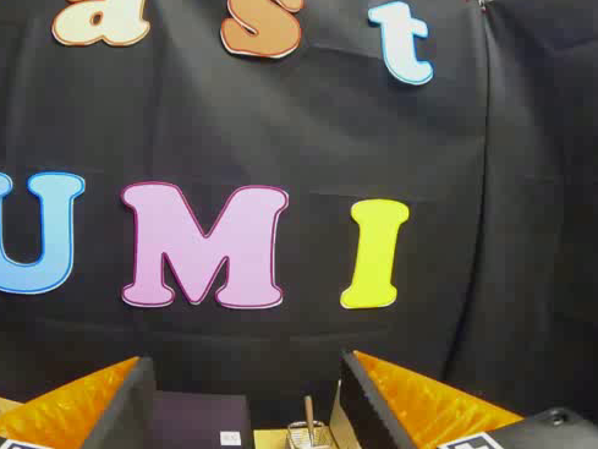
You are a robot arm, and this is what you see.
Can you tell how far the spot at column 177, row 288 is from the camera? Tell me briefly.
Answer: The z-distance from the camera to the spot at column 177, row 288 is 794 mm.
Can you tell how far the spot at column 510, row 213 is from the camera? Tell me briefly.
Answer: The z-distance from the camera to the spot at column 510, row 213 is 978 mm.
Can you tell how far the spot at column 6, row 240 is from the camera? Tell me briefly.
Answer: The z-distance from the camera to the spot at column 6, row 240 is 690 mm.
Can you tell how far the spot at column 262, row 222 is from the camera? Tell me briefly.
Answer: The z-distance from the camera to the spot at column 262, row 222 is 835 mm.
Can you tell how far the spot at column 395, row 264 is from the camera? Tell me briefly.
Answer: The z-distance from the camera to the spot at column 395, row 264 is 929 mm.
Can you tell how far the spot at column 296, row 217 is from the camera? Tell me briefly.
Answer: The z-distance from the camera to the spot at column 296, row 217 is 857 mm.
